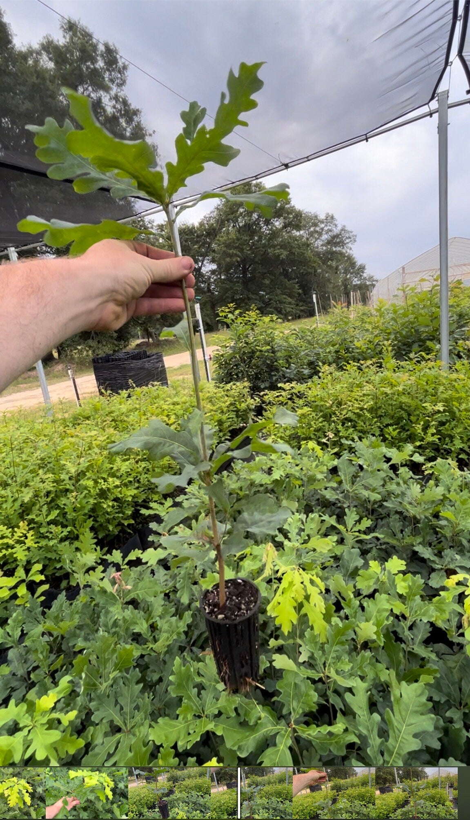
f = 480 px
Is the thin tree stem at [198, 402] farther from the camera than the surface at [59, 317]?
No.
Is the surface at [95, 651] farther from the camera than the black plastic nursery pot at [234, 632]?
Yes.
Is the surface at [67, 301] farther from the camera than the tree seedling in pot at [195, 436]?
Yes.
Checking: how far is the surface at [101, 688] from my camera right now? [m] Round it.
0.63 m.
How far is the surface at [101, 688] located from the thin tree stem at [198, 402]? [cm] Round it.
42 cm.
